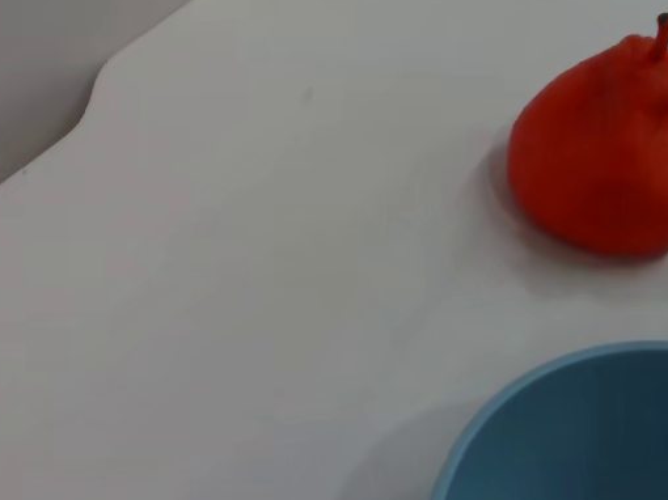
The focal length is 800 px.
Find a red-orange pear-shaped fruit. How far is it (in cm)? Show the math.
Pixel: (604, 149)
Edges: (599, 54), (599, 253)
Span in pixels = 253 - 54 = 199 px
Actual span ≈ 7.9 cm
Depth = focal length * actual span / span in pixels = 800 * 7.9 / 199 = 31.8 cm
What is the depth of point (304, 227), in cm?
34.0
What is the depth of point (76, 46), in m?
0.392
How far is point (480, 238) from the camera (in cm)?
33.5
